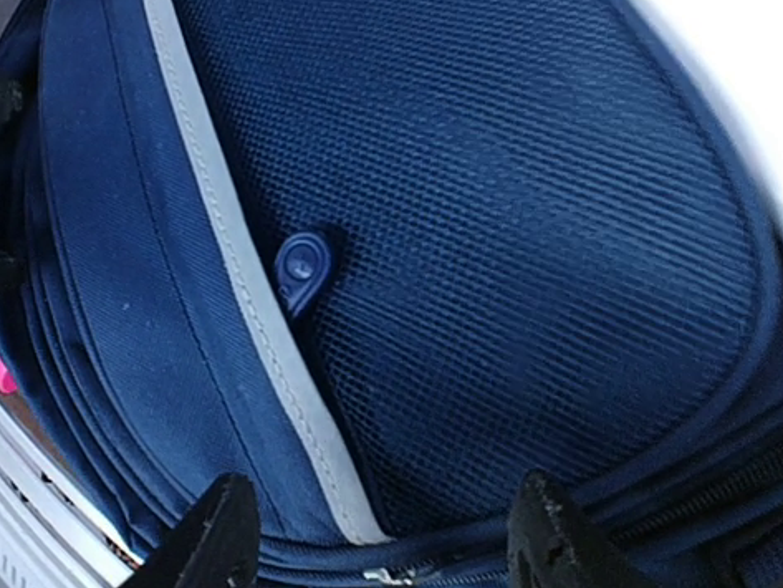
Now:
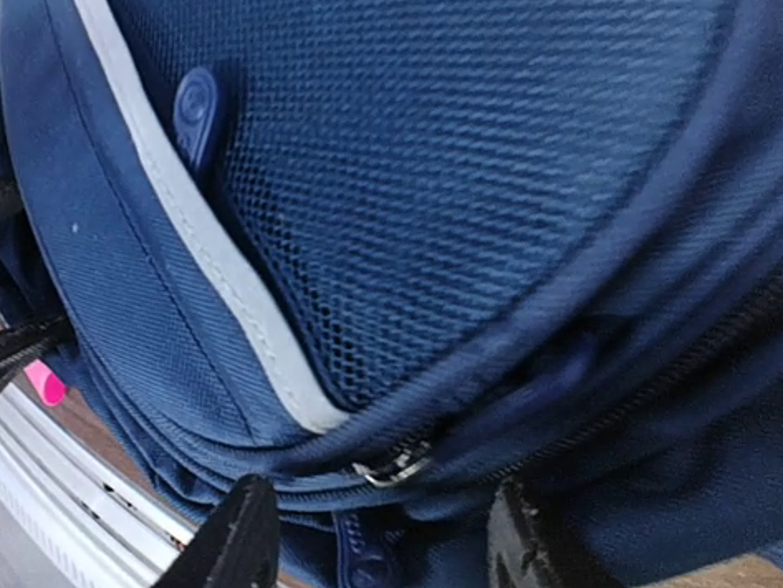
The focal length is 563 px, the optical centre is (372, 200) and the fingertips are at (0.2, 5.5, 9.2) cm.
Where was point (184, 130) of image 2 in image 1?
[287, 282]
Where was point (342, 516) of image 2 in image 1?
out of view
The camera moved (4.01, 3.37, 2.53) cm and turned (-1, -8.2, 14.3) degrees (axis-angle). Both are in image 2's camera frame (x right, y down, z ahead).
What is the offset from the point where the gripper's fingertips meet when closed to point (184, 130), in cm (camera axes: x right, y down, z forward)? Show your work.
Match in image 1: (287, 282)
Lens distortion: small
Without the rotation = (287, 282) rotated by (1, 8.2, -14.3) degrees = (389, 280)
Parallax in x = 389 − 184 = 205 px
Pixels from centre = 389 − 372 = 17 px
Depth = (focal length × move right − pixels from centre × move ahead) ÷ parallax = (563 × 4.01 − 17 × 2.53) ÷ 205 = (2257.63 − 43.01) ÷ 205 = 2214.62 ÷ 205 = 10.8 cm
Right of the camera ≈ -3.8 cm
Down from the camera ≈ -1.4 cm
Offset = (right, down, depth) − fingertips = (-3.8, -1.4, 10.8) − (0.2, 5.5, 9.2) = (-4.0, -6.9, 1.6) cm
Between the fingers? no
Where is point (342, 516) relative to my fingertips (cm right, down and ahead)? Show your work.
Match in image 1: out of view, so can't triangulate
Depth ≈ 10.0 cm
Right of the camera ≈ -0.6 cm
Down from the camera ≈ 6.3 cm
Offset = (right, down, depth) − fingertips = (-0.6, 6.3, 10.0) − (0.2, 5.5, 9.2) = (-0.8, 0.8, 0.8) cm
Between the fingers? maybe
